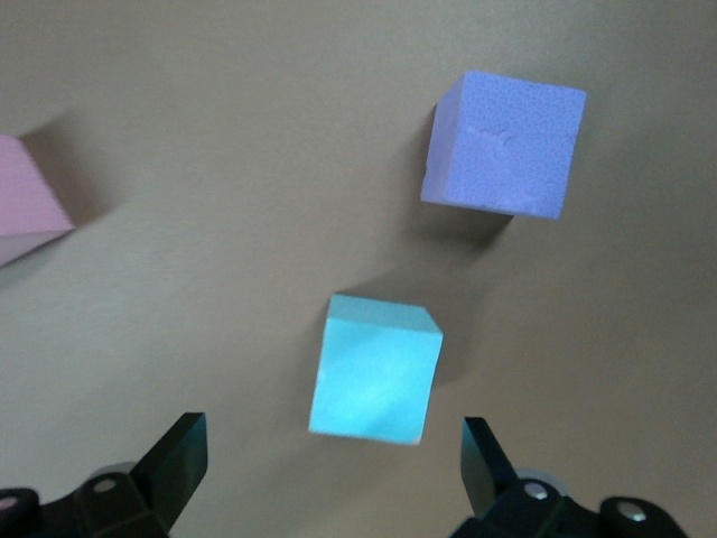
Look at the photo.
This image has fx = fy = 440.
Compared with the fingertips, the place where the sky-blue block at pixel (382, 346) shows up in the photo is higher.
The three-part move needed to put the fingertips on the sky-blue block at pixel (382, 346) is 0.020 metres right, 0.022 metres up and 0.052 metres forward.
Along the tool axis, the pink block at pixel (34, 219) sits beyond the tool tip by 0.073 metres.
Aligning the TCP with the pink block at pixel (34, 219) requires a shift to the left.
